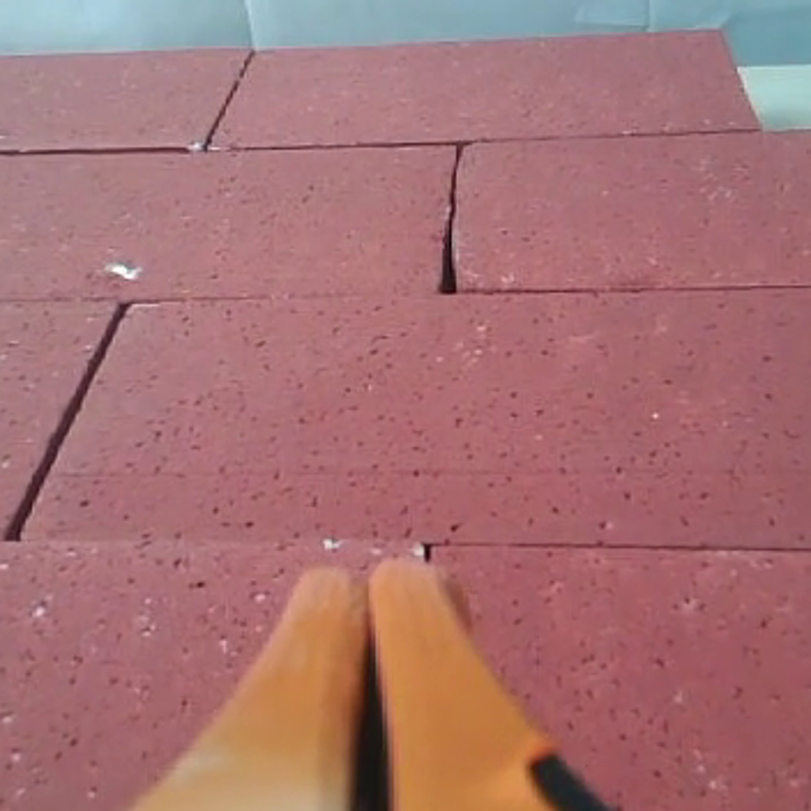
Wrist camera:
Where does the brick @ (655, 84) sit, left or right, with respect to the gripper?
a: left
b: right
b
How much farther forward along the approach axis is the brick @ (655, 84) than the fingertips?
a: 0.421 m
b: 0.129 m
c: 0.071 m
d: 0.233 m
a
